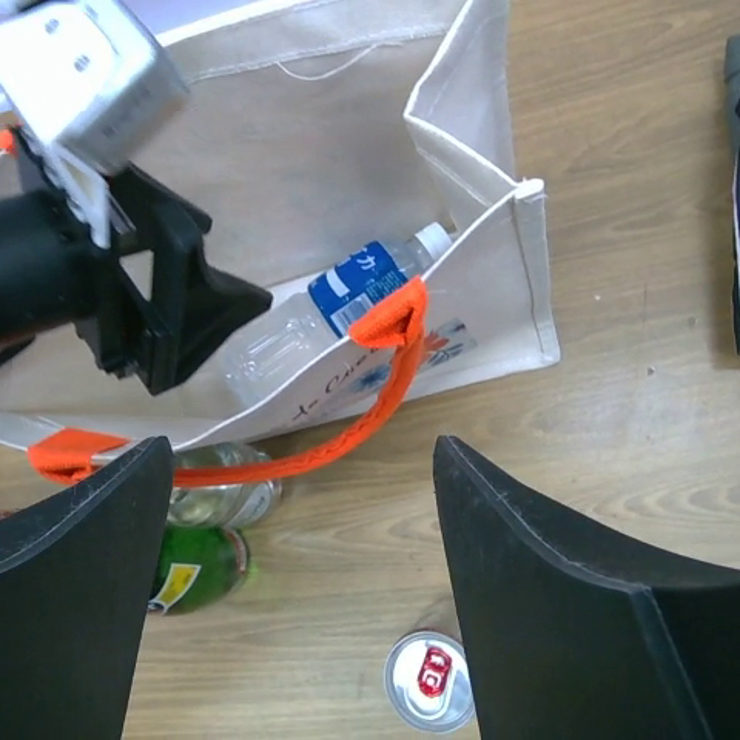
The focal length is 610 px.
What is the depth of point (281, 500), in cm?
51.0
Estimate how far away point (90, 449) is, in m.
0.299
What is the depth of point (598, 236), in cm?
47.4
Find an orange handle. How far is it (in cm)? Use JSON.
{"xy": [393, 322], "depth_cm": 25.9}
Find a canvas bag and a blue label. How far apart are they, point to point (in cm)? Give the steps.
Canvas bag: at (343, 124), depth ≈ 36.5 cm
Blue label: at (359, 281), depth ≈ 46.1 cm
Gap across the image ≈ 8.2 cm
Depth gap = 46.1 − 36.5 = 9.6 cm
Total distance = √(gap across the image² + depth gap²) = √(8.2² + 9.6²) = 12.6 cm
